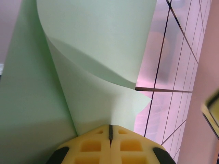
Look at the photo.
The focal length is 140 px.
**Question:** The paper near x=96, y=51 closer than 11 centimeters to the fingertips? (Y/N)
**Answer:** Y.

